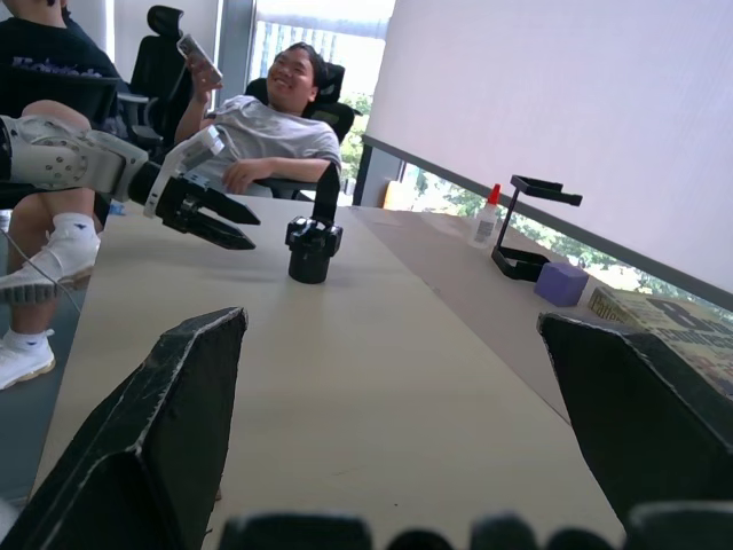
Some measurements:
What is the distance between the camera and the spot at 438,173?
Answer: 54.3 in.
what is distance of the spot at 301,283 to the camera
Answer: 20.7 in.
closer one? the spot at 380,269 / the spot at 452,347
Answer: The spot at 452,347.
